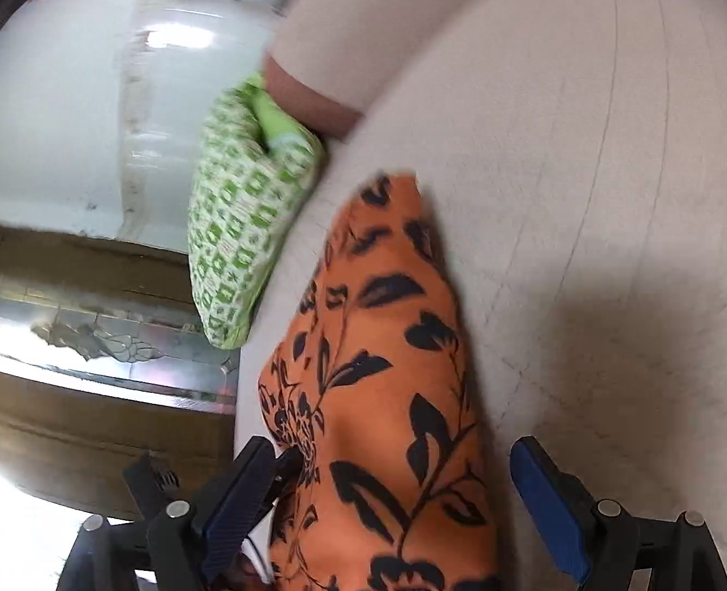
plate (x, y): Not in view
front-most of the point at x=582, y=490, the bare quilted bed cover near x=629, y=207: point at x=582, y=490
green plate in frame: No
